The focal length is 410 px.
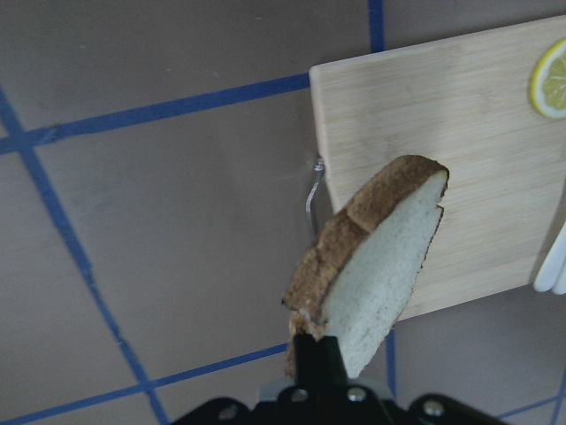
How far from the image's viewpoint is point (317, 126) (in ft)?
0.93

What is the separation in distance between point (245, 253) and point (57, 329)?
160mm

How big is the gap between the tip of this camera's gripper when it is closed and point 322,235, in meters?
0.05

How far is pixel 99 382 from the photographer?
14.12 inches

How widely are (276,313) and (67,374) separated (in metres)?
0.18

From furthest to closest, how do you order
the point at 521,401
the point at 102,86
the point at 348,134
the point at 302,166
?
the point at 521,401
the point at 302,166
the point at 348,134
the point at 102,86

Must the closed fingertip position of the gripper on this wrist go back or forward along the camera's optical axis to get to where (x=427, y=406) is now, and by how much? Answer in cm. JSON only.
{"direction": "back", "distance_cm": 5.6}

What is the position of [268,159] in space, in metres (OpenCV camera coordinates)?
(-0.012, -0.038, 0.293)

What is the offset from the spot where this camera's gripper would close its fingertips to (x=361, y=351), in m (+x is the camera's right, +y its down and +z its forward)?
(0.024, 0.007, 0.032)

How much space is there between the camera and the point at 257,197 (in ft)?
1.00

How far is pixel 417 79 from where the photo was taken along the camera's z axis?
0.889 ft

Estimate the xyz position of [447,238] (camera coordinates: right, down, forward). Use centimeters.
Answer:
(13.6, 2.2, 34.4)

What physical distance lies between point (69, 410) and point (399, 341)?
31.6 centimetres

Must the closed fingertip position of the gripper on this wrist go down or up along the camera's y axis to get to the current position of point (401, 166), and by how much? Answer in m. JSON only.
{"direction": "up", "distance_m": 0.078}

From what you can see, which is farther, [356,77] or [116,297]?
[116,297]

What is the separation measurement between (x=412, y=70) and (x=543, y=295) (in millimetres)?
305

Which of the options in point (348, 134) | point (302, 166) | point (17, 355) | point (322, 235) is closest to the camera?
point (322, 235)

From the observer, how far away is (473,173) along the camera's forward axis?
313 millimetres

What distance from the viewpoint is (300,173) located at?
304mm

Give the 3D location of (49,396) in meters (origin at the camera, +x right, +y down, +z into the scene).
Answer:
(-0.204, 0.159, 0.355)

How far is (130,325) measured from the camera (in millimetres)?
337

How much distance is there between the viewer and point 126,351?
1.146ft

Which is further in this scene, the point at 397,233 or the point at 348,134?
the point at 348,134

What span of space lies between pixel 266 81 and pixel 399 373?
1.106ft

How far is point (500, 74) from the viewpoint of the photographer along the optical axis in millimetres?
282

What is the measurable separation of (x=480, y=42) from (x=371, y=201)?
0.17 m
